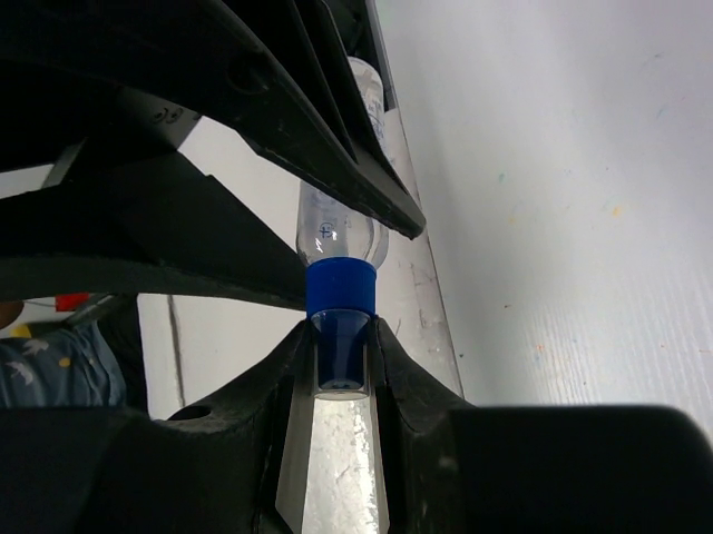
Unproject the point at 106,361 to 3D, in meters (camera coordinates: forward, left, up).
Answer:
(0.952, 0.550, -0.198)

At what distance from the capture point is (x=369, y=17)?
41.9 cm

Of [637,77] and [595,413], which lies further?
[637,77]

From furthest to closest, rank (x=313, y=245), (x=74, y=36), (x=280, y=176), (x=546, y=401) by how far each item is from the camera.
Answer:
(x=280, y=176) > (x=546, y=401) > (x=313, y=245) > (x=74, y=36)

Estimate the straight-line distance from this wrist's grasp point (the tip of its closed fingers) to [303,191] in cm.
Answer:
4.8

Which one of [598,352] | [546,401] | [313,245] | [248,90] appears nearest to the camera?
[248,90]

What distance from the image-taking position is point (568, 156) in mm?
306

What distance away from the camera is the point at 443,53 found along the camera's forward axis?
1.225 ft

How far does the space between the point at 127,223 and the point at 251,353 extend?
0.45m

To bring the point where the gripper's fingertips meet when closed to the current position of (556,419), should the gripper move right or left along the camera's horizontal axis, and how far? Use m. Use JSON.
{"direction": "right", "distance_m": 0.020}

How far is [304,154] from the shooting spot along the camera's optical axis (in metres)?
0.11

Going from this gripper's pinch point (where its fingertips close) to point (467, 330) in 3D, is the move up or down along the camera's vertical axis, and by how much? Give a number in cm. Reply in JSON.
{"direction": "down", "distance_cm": 3.0}

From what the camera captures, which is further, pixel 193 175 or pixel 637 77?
pixel 637 77

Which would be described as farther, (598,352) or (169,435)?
(598,352)

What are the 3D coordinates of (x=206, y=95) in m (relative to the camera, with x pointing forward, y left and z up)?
(0.085, 0.030, 0.034)

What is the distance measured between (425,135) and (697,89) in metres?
0.19

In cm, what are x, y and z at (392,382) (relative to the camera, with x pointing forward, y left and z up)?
(8.9, -0.7, -2.3)

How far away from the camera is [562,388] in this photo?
1.011 feet

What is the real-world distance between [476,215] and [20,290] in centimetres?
30.9

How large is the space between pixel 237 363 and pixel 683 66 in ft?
1.72

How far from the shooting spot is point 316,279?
0.456ft

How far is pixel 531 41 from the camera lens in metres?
0.32

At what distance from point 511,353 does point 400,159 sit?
0.20 metres

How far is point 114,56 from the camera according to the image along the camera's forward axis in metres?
0.07

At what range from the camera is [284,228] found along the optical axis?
51.9 cm

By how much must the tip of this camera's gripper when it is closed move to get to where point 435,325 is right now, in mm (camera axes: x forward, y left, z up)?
(228, -70, -28)
